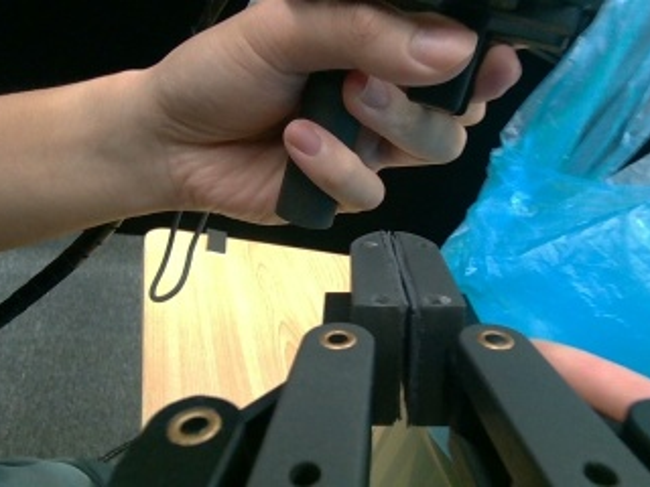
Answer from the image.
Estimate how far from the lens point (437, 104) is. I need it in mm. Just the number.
158

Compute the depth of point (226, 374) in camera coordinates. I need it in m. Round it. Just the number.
0.37

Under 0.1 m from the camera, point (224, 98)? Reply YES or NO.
NO

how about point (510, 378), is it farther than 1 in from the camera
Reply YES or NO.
YES

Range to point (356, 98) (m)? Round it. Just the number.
0.16

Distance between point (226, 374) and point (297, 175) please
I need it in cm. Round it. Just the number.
24

